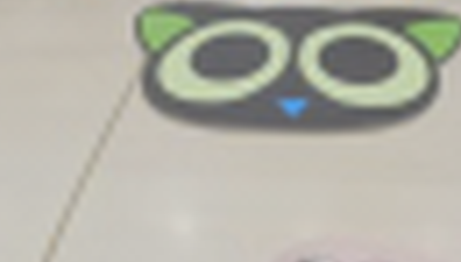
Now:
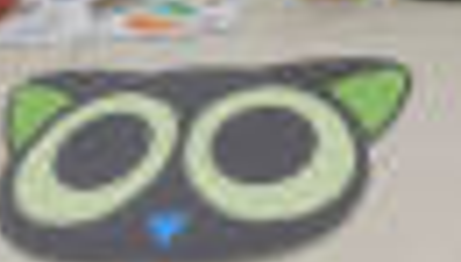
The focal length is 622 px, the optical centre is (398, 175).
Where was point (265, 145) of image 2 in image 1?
[360, 60]
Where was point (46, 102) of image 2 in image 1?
[170, 22]
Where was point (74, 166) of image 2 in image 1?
[208, 64]
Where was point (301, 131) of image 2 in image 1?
[386, 53]
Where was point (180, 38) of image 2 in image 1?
out of view
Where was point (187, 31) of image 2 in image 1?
out of view
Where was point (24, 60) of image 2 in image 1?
out of view
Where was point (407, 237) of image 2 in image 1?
out of view
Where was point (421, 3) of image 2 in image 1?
out of view
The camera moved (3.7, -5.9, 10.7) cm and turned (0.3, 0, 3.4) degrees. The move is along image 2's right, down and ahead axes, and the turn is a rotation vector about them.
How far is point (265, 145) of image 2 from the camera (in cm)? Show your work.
Same point in image 1: (360, 60)
Lens distortion: small
Without the rotation = (360, 60) rotated by (-0.3, 0, -3.4) degrees = (353, 66)
Shift in x = 353 - 265 = 88 px
Pixels from centre = 353 - 398 = -45 px
Depth = (focal length * move right - pixels from centre * move ahead) / shift = (622 * 3.7 - (-45) * 10.7) / 88 = (2301.4 - (-481.5)) / 88 = 2782.9 / 88 = 31.6 cm
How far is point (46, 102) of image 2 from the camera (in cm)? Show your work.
Same point in image 1: (170, 22)
Lens distortion: too large to triangulate
Depth by eye ≈ 33.6 cm
